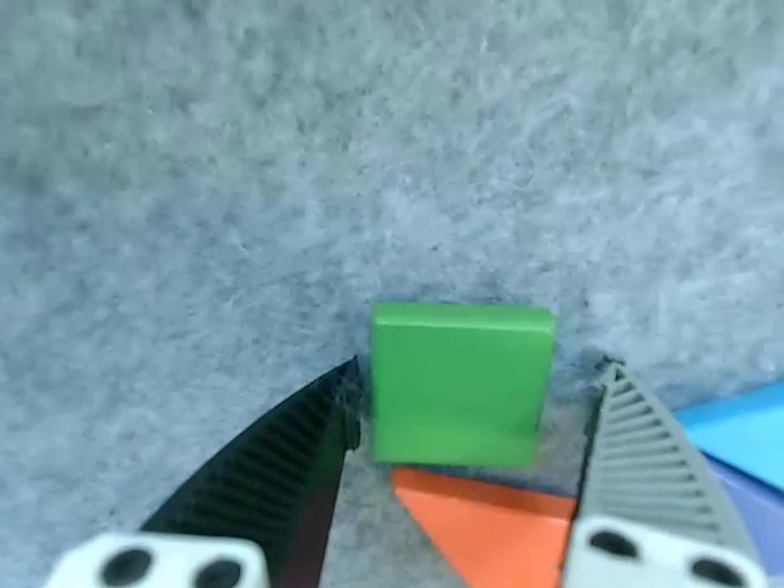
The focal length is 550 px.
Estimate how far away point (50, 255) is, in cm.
11.1
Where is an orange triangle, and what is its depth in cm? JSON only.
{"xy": [490, 528], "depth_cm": 12.2}
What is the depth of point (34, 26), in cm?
9.5
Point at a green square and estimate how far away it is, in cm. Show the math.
Location: (459, 386)
Edge pixels: (371, 382), (547, 386)
Span in pixels = sqrt((547 - 371)^2 + (386 - 382)^2) = 176 px
True span: about 3.4 cm
Distance = focal length * true span / span in pixels = 550 * 3.4 / 176 = 10.6 cm
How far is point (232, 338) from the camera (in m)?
0.12
